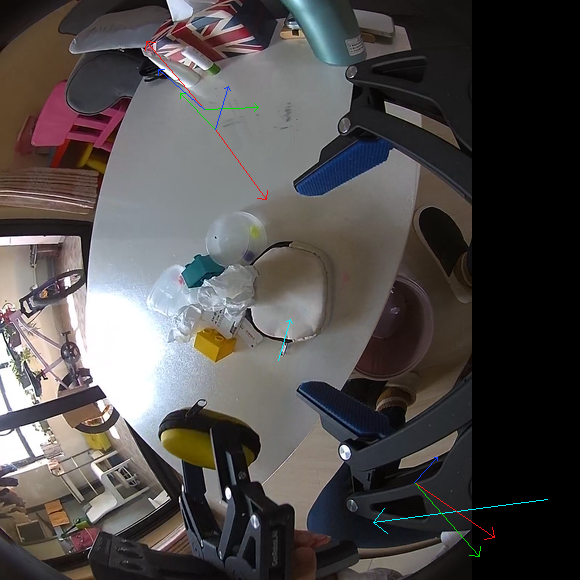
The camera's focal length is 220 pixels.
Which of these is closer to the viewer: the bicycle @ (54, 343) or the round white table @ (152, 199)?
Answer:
The round white table, I think.
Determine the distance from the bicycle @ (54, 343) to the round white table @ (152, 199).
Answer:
Estimated: 150.8 centimetres.
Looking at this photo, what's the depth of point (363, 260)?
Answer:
It's about 16.3 centimetres away.
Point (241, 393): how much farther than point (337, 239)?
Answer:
That's about 7.1 centimetres.
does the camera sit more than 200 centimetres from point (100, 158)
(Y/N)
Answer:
N.
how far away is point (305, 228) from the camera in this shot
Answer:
Point (305, 228) sits about 18.7 centimetres away.
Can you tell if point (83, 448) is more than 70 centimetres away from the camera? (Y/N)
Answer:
Y.
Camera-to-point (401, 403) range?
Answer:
Close to 38.1 centimetres.
